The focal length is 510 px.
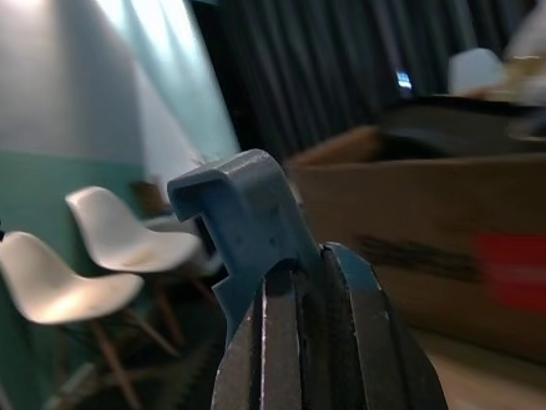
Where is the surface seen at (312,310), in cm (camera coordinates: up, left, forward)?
(-1.9, -0.7, 9.0)

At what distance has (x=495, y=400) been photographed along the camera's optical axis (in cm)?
37.1

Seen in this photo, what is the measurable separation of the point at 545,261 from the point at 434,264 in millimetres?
104

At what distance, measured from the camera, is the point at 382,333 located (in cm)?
7.6

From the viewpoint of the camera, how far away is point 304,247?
0.108 meters

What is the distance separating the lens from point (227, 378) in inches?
2.94

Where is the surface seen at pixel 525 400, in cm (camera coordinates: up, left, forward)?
(-13.9, -17.9, 36.1)

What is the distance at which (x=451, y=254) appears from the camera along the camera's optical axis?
42.4 centimetres

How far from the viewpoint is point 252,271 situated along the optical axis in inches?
4.65

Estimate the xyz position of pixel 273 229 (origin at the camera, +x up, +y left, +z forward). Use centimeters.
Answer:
(-0.5, 0.0, 10.5)

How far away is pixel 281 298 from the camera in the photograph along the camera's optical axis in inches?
3.38

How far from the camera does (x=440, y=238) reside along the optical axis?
42.7 cm

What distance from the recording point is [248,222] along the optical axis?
0.353 feet
